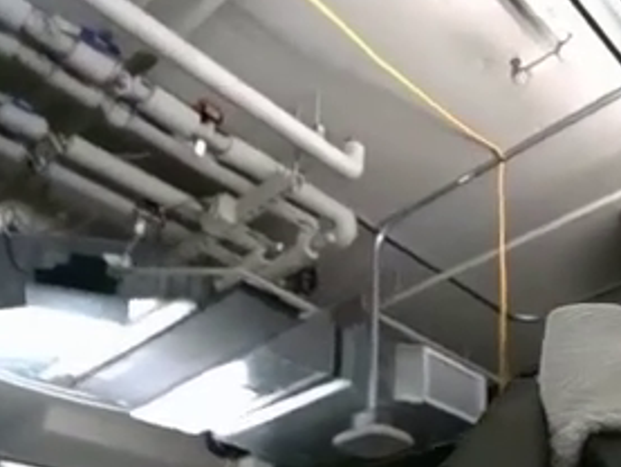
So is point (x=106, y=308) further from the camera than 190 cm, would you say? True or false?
true
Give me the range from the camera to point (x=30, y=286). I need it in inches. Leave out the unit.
156.6
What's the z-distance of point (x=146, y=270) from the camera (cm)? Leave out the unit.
388.9
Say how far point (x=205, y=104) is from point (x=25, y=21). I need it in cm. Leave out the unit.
69.0
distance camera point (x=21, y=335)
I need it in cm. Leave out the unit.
424.5
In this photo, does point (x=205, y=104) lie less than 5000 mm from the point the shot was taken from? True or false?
true
